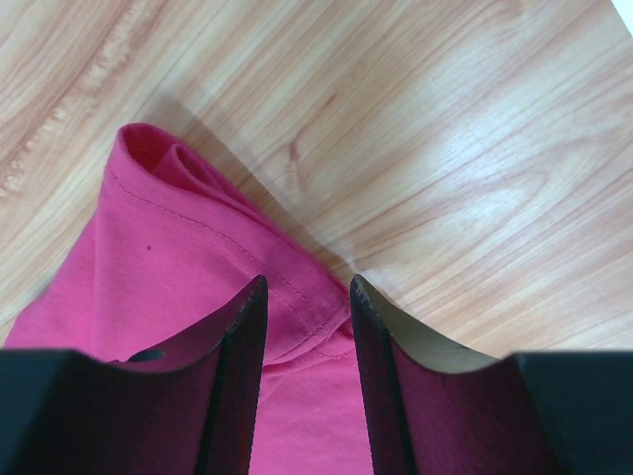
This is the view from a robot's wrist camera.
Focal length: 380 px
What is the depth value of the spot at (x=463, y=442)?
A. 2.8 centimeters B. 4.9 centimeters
B
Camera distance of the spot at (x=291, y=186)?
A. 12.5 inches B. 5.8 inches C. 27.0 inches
B
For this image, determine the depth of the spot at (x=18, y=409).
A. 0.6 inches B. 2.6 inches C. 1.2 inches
C
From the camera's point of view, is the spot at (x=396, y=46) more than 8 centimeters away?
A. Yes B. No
A
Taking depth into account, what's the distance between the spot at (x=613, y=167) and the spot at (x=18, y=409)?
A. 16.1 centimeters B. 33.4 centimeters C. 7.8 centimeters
A
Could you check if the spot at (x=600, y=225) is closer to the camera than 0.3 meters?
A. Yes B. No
A
